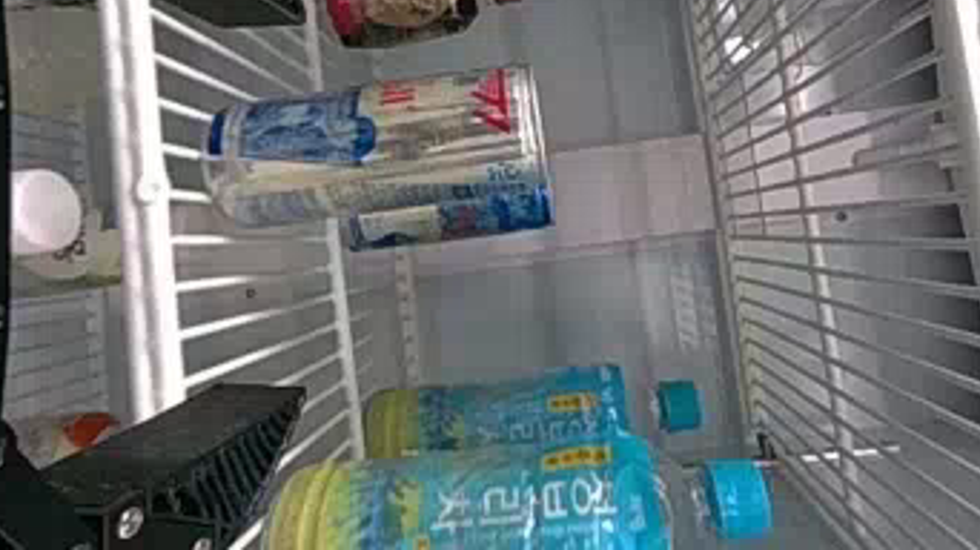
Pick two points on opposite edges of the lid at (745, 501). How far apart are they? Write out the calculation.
True span: about 2.5 cm
Opposite edges: (709, 501), (769, 501)
Span in the image = 769 - 709 = 60 px
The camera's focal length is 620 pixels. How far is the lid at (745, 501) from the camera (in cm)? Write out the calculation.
Depth = focal length * true span / span in the image = 620 * 2.5 / 60 = 25.8 cm
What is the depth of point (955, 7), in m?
0.198
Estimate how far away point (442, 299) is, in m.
0.554
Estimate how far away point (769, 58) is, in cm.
46.8
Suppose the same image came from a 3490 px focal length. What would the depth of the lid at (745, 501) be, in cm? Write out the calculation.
Depth = focal length * true span / span in the image = 3490 * 2.5 / 60 = 145.4 cm
